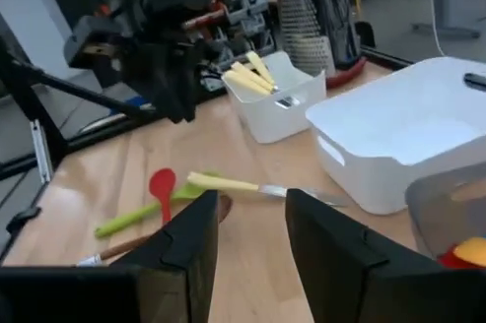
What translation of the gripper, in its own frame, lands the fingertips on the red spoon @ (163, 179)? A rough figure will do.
Left 10 cm; down 16 cm; forward 34 cm.
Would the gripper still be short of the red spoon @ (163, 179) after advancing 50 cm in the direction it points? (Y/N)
N.
